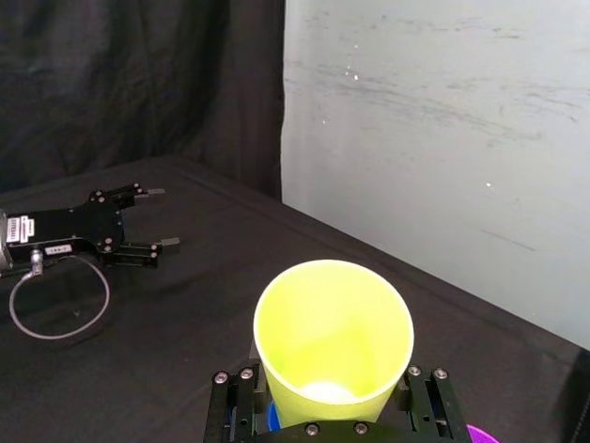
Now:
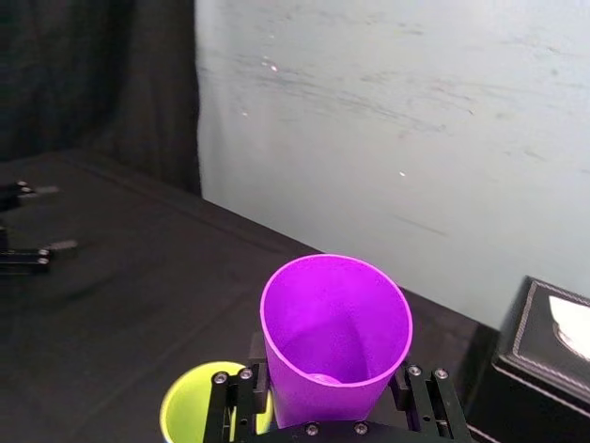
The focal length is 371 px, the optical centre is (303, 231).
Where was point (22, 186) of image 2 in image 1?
[136, 188]
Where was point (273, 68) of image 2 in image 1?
[356, 77]
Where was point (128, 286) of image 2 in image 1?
[219, 282]
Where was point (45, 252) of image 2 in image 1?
[155, 247]
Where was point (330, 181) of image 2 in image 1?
[408, 189]
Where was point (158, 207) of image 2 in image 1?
[243, 210]
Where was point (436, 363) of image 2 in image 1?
[531, 384]
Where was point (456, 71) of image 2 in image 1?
[557, 75]
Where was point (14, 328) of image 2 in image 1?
[125, 313]
